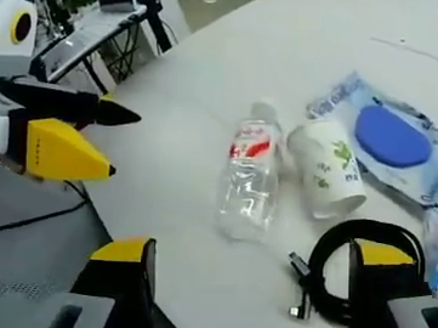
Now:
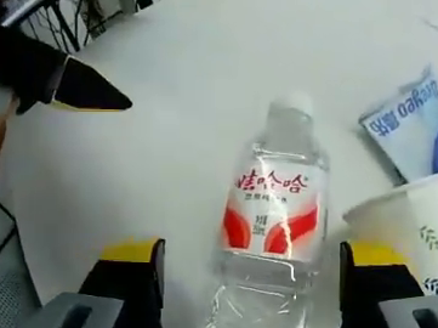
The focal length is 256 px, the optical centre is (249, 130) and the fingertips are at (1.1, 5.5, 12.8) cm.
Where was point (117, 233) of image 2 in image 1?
[151, 191]
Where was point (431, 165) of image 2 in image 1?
[354, 130]
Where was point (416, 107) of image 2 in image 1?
[345, 97]
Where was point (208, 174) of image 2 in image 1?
[213, 148]
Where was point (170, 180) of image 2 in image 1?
[191, 154]
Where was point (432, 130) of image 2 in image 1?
[357, 109]
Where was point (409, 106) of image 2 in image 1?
[339, 96]
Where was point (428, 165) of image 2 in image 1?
[353, 130]
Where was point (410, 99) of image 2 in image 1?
[340, 92]
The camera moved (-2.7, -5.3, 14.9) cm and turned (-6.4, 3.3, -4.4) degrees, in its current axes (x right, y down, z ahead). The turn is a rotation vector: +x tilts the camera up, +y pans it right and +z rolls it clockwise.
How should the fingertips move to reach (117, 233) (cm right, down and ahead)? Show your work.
Match in image 1: (151, 191)
Lens distortion: too large to triangulate
Depth: about 16.7 cm
Right of the camera: about -10.2 cm
Down from the camera: about 8.0 cm
From the fingertips = (right, down, depth) - fingertips = (-10.2, 8.0, 16.7) - (1.1, 5.5, 12.8) = (-11.3, 2.5, 3.9) cm
Between the fingers? no
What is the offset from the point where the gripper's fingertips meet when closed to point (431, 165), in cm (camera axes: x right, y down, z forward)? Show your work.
Match in image 1: (354, 130)
Lens distortion: too large to triangulate
Depth: about 15.9 cm
Right of the camera: about 14.0 cm
Down from the camera: about 2.7 cm
From the fingertips = (right, down, depth) - fingertips = (14.0, 2.7, 15.9) - (1.1, 5.5, 12.8) = (12.9, -2.8, 3.1) cm
Between the fingers? no
